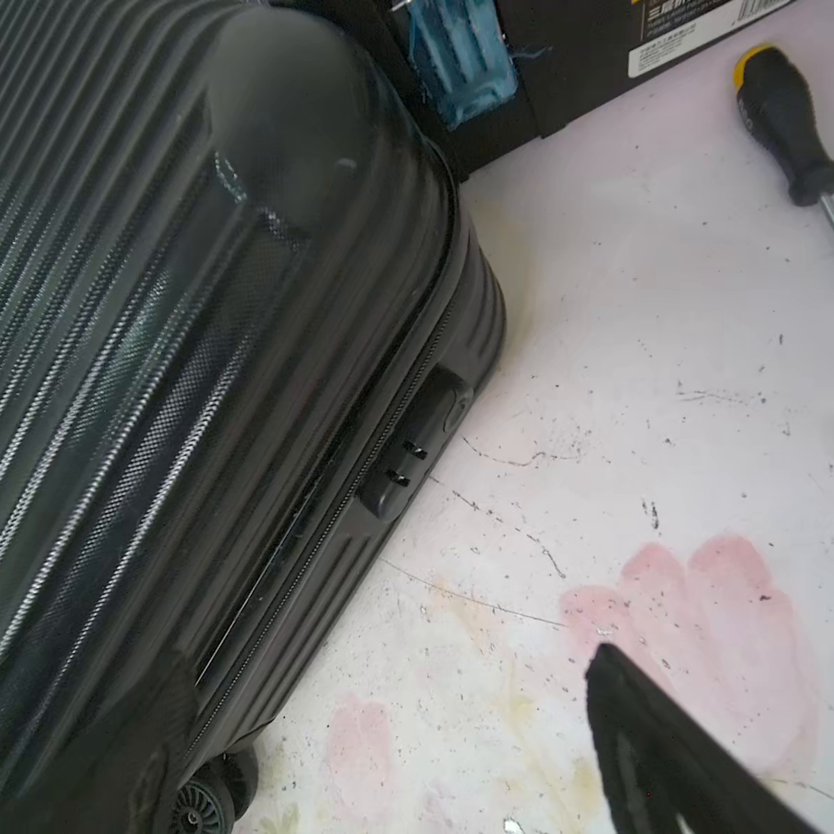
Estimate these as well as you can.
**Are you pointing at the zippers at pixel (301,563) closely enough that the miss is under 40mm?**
no

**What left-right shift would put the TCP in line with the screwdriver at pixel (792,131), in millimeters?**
right by 204mm

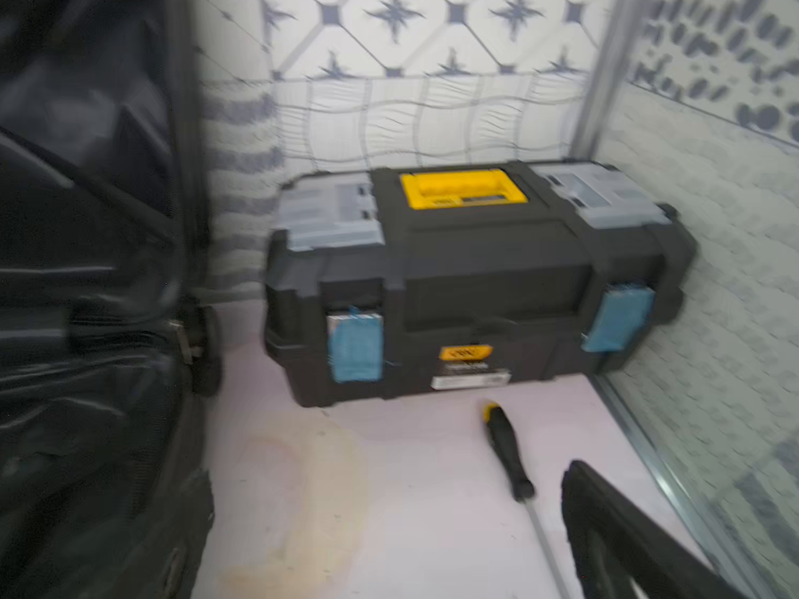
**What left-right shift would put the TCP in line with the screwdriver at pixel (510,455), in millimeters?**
right by 121mm

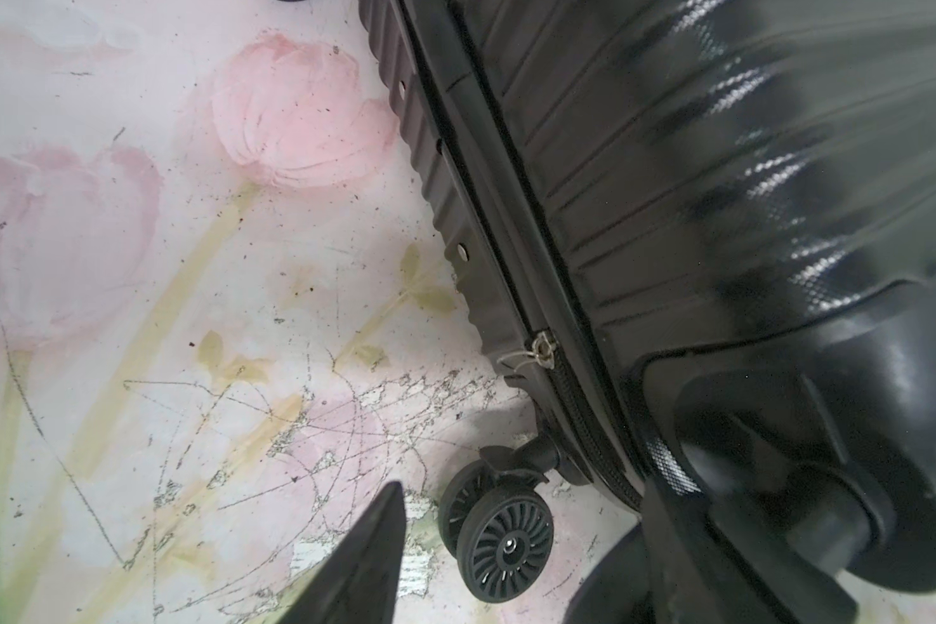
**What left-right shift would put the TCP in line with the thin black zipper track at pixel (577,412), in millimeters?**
right by 20mm

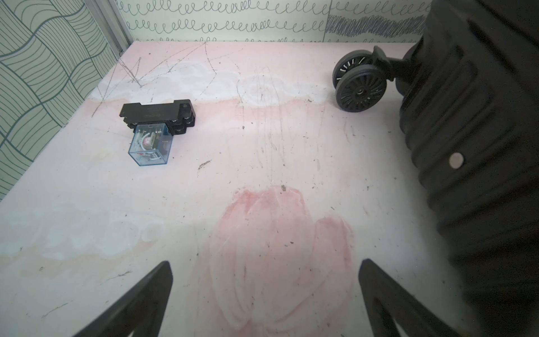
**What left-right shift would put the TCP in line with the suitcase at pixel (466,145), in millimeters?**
right by 126mm

